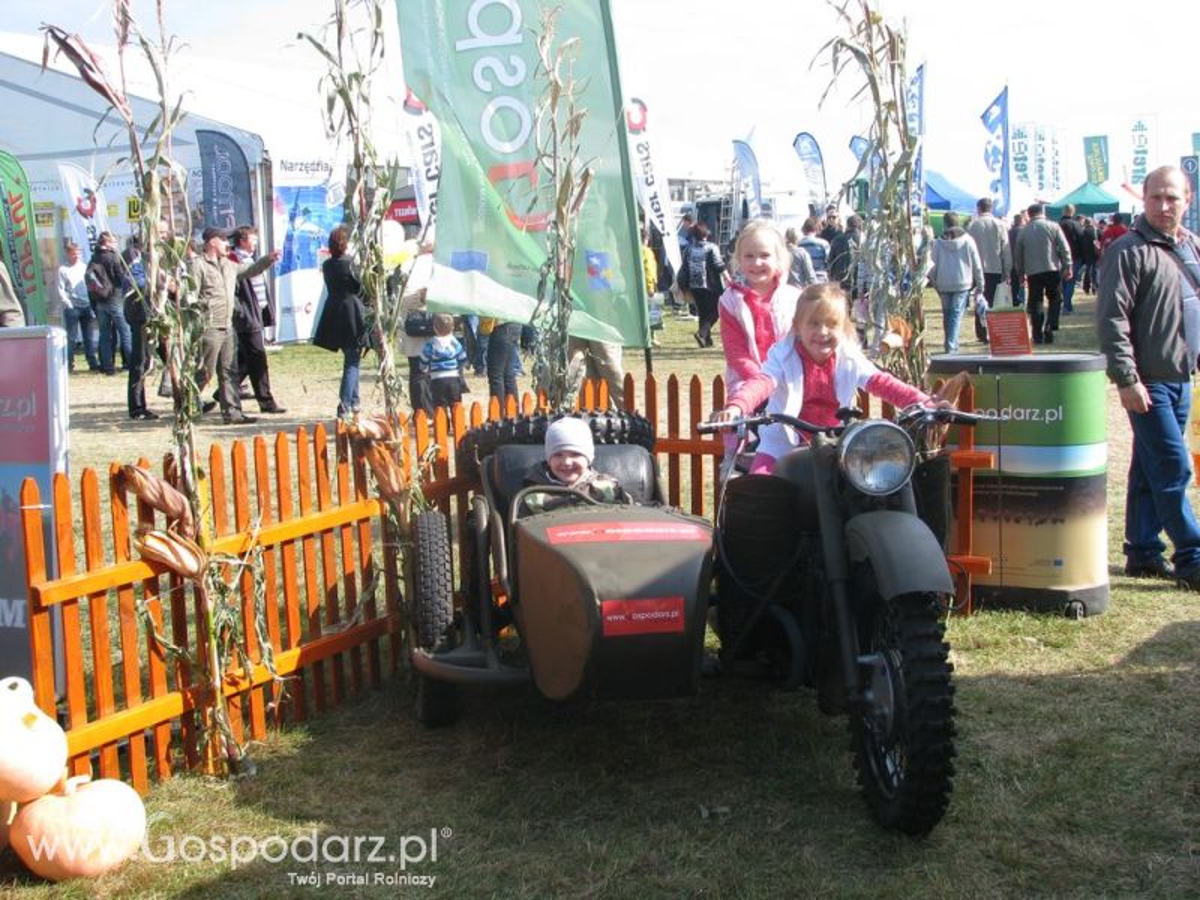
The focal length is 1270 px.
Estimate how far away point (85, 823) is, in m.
3.553
